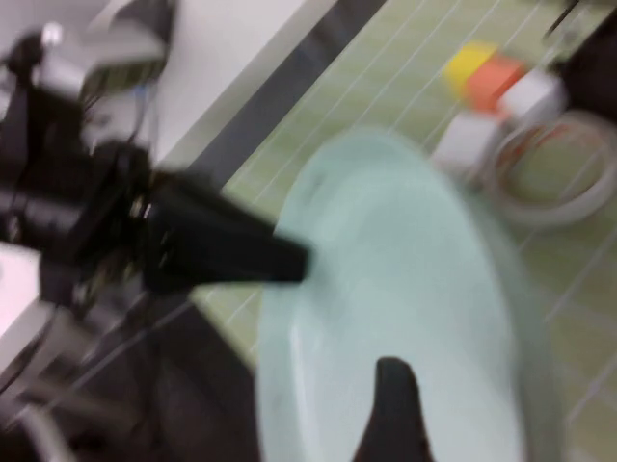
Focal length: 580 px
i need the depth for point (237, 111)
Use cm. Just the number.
73.9
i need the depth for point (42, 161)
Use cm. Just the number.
27.6
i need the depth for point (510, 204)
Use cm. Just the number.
43.9
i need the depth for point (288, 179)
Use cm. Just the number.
61.2
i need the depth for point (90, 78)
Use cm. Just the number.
27.2
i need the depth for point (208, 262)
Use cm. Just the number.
26.8
